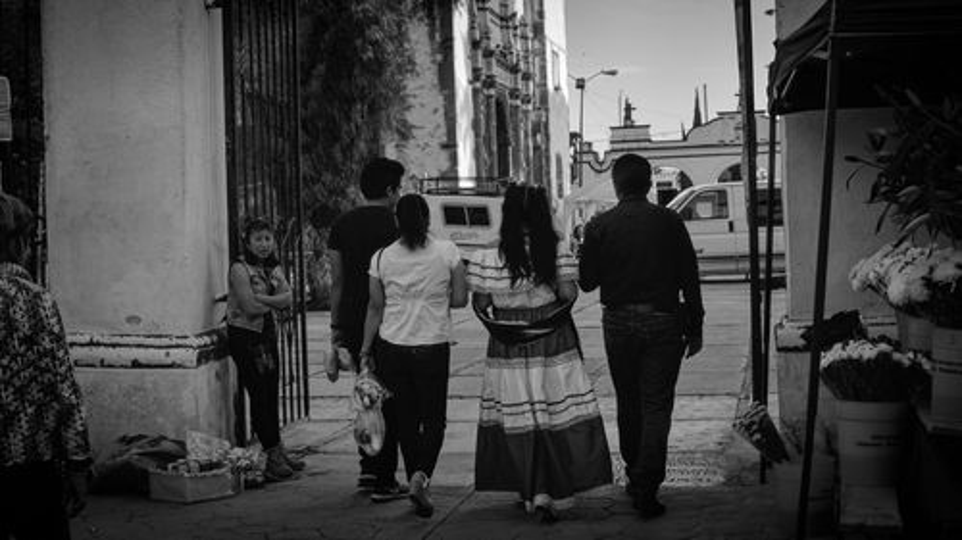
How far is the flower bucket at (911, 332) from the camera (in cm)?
561.7
